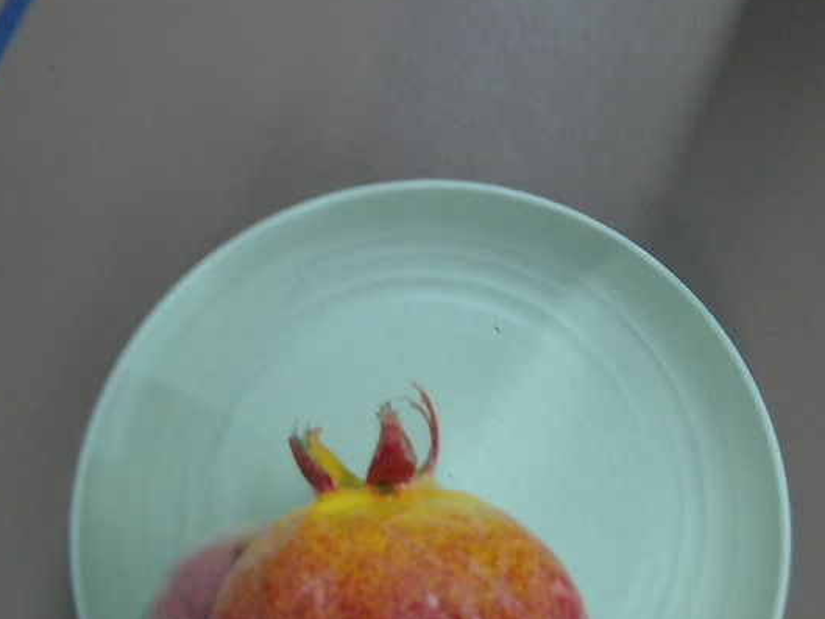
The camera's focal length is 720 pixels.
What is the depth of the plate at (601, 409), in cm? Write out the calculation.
True span ≈ 22.0 cm
Opposite edges: (95, 410), (764, 410)
Span in pixels = 764 − 95 = 669 px
Distance = focal length × true span ÷ span in pixels = 720 × 22.0 ÷ 669 = 23.7 cm
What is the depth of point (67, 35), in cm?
27.5
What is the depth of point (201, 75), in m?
0.27
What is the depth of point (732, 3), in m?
0.27
